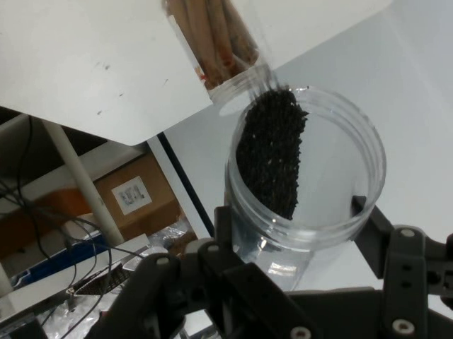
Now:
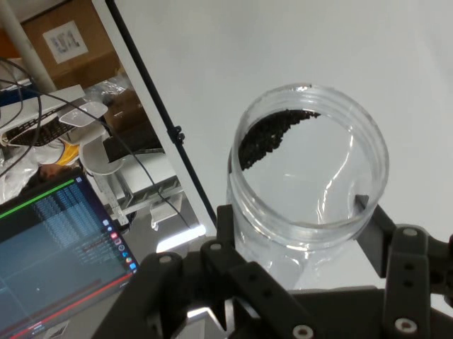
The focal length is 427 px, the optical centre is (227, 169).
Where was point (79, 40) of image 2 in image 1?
[144, 192]
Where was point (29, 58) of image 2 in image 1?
[100, 213]
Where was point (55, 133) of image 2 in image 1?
[118, 280]
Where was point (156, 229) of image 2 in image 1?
out of view
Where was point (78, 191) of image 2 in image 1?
out of view
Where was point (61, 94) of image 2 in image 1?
[128, 246]
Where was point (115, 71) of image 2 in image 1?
[176, 217]
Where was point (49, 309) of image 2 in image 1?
out of view
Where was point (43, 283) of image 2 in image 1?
out of view
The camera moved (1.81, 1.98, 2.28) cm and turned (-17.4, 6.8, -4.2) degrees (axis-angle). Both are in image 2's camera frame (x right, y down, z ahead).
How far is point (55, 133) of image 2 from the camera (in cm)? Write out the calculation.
Match in image 1: (118, 280)
Lens distortion: small
Corrected for the turn = (118, 280) rotated by (17.4, -6.8, 4.2) degrees = (63, 139)
Shift in x = 63 − 55 = 8 px, too small to triangulate
Depth ≈ 171.8 cm
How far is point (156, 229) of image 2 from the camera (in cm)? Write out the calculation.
Match in image 1: out of view, so can't triangulate
Depth ≈ 457.6 cm
